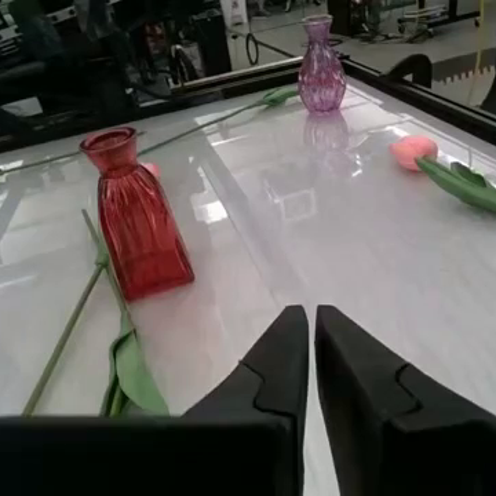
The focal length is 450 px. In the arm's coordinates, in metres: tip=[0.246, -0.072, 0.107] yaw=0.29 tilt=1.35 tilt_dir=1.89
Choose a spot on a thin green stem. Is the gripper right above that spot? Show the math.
Thin green stem: pixel (99, 267)
Spot straight below the gripper: below the image
Offset right in the image ≈ -0.162 m
Offset up in the image ≈ 0.205 m
Image right, in the arm's axes = (cos(yaw), sin(yaw)) = (cos(0.29), sin(0.29)) = (0.958, 0.286)
Image up, in the arm's axes = (-sin(yaw), cos(yaw)) = (-0.286, 0.958)
Move = offset right * image right + offset up * image up = -0.162 * (0.958, 0.286) + 0.205 * (-0.286, 0.958) = (-0.214, 0.150) m
Goal = tip + move = (0.246, -0.072) + (-0.214, 0.150) = (0.032, 0.078) m
Distance to move = sqrt((-0.214)^2 + 0.150^2) = 0.261 m
Lined up (within 0.02 m)? 0.261 >= 0.02, so no
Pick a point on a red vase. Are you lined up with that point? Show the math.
Red vase: pixel (145, 243)
Spot straight below the gripper: below the image
Offset right in the image ≈ -0.107 m
Offset up in the image ≈ 0.176 m
Image right, in the arm's axes = (cos(yaw), sin(yaw)) = (cos(0.29), sin(0.29)) = (0.958, 0.286)
Image up, in the arm's axes = (-sin(yaw), cos(yaw)) = (-0.286, 0.958)
Move = offset right * image right + offset up * image up = -0.107 * (0.958, 0.286) + 0.176 * (-0.286, 0.958) = (-0.153, 0.138) m
Goal = tip + move = (0.246, -0.072) + (-0.153, 0.138) = (0.093, 0.066) m
Distance to move = sqrt((-0.153)^2 + 0.138^2) = 0.206 m
Lined up (within 0.02 m)? 0.206 >= 0.02, so no
